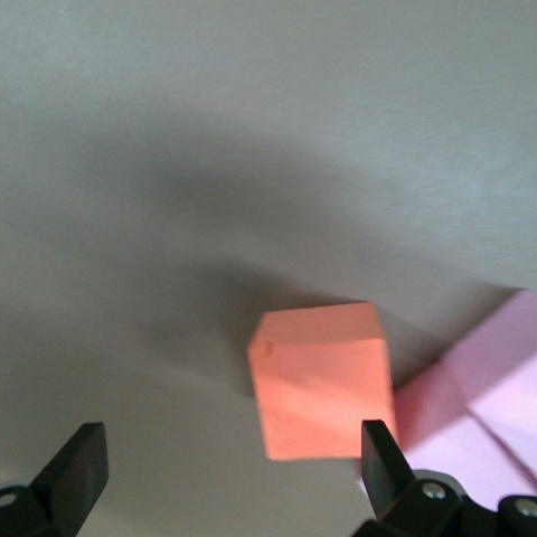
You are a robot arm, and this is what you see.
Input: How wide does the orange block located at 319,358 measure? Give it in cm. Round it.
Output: 6 centimetres
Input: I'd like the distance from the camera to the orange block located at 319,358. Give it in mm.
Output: 196 millimetres
